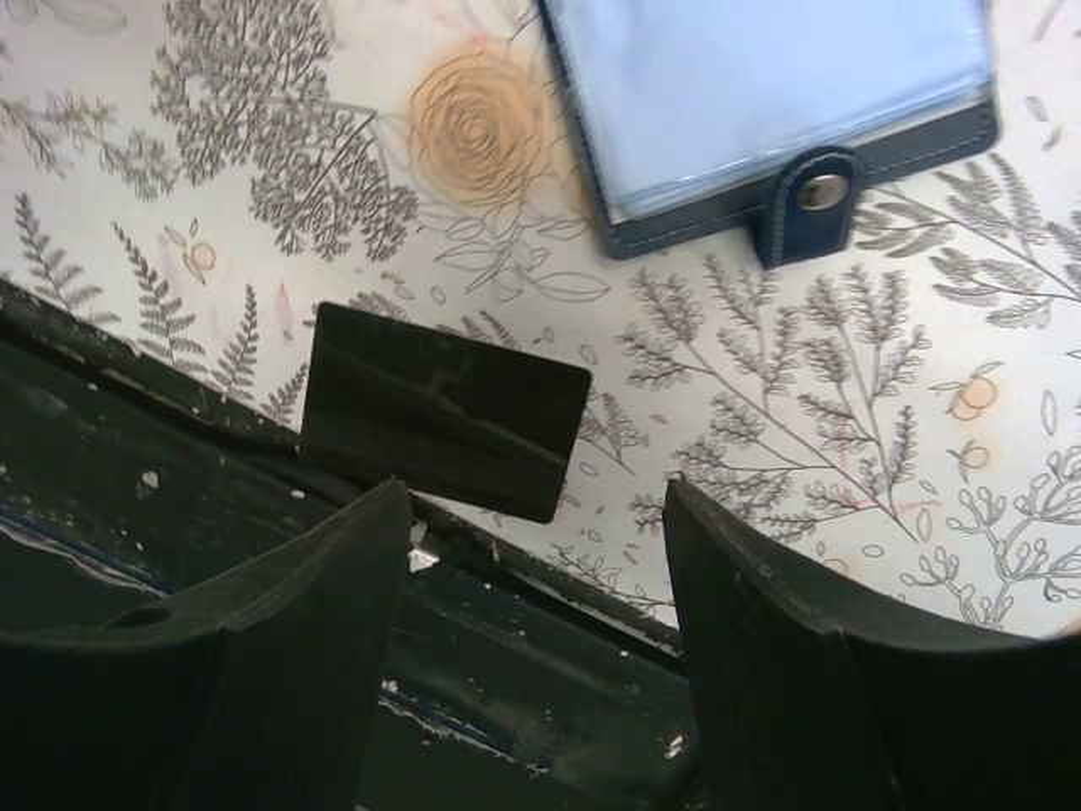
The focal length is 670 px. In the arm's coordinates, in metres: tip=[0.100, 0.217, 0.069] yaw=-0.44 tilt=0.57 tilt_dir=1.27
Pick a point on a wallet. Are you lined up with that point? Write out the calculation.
Wallet: pixel (722, 114)
Where the gripper would land: (553, 420)
Gap right in the picture ≈ 0.041 m
Gap up in the picture ≈ 0.086 m
Picture right, in the arm's axes = (cos(yaw), sin(yaw)) = (cos(-0.44), sin(-0.44)) = (0.905, -0.426)
Picture up, in the arm's axes = (-sin(yaw), cos(yaw)) = (0.426, 0.905)
Move = gap right · picture right + gap up · picture up = 0.041 · (0.905, -0.426) + 0.086 · (0.426, 0.905) = (0.074, 0.060) m
Goal = tip + move = (0.100, 0.217) + (0.074, 0.060) = (0.174, 0.277) m
Length of the move = √(0.074² + 0.060²) = 0.095 m
Lined up (within 0.02 m)? 0.095 ≥ 0.02, so no
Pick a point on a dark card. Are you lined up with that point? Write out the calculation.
Dark card: pixel (463, 418)
Where the gripper would land: (553, 420)
Gap right in the picture ≈ -0.029 m
Gap up in the picture ≈ 0.000 m
Picture right, in the arm's axes = (cos(yaw), sin(yaw)) = (cos(-0.44), sin(-0.44)) = (0.905, -0.426)
Picture up, in the arm's axes = (-sin(yaw), cos(yaw)) = (0.426, 0.905)
Move = gap right · picture right + gap up · picture up = -0.029 · (0.905, -0.426) + 0.000 · (0.426, 0.905) = (-0.026, 0.012) m
Goal = tip + move = (0.100, 0.217) + (-0.026, 0.012) = (0.074, 0.229) m
Length of the move = √((-0.026)² + 0.012²) = 0.029 m
Lined up (within 0.02 m)? 0.029 ≥ 0.02, so no
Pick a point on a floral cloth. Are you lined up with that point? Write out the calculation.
Floral cloth: pixel (227, 164)
Where the gripper would land: (553, 420)
Gap right in the picture ≈ -0.095 m
Gap up in the picture ≈ 0.075 m
Picture right, in the arm's axes = (cos(yaw), sin(yaw)) = (cos(-0.44), sin(-0.44)) = (0.905, -0.426)
Picture up, in the arm's axes = (-sin(yaw), cos(yaw)) = (0.426, 0.905)
Move = gap right · picture right + gap up · picture up = -0.095 · (0.905, -0.426) + 0.075 · (0.426, 0.905) = (-0.054, 0.108) m
Goal = tip + move = (0.100, 0.217) + (-0.054, 0.108) = (0.046, 0.325) m
Length of the move = √((-0.054)² + 0.108²) = 0.121 m
Lined up (within 0.02 m)? 0.121 ≥ 0.02, so no
